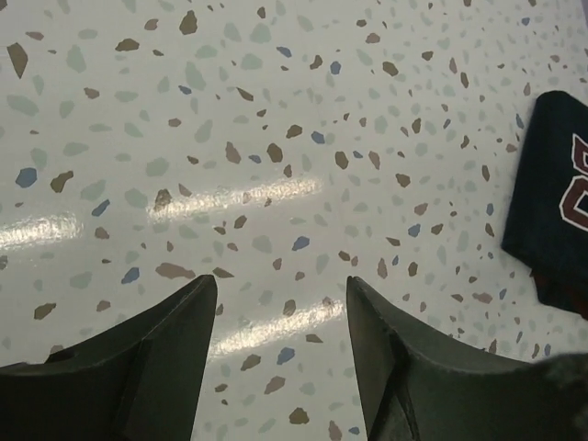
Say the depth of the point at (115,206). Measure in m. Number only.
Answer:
0.283
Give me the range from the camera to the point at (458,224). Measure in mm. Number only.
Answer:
417
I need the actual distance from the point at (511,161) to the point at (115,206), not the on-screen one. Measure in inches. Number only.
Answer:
18.2
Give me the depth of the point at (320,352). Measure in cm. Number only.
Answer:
33.6
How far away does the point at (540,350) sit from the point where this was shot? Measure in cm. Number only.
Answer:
44.8
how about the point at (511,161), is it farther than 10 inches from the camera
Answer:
yes
